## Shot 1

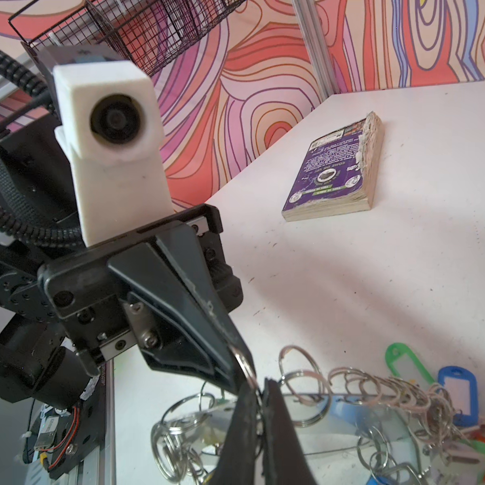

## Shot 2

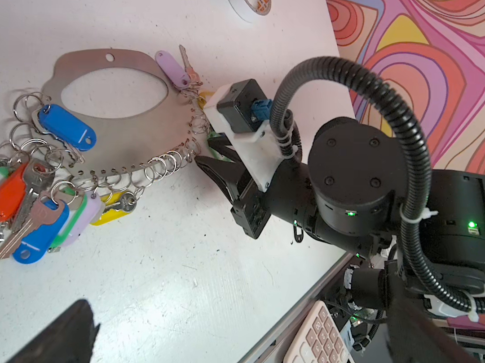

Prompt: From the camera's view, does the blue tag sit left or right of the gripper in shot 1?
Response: Right.

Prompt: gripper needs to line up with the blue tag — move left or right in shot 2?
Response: Left.

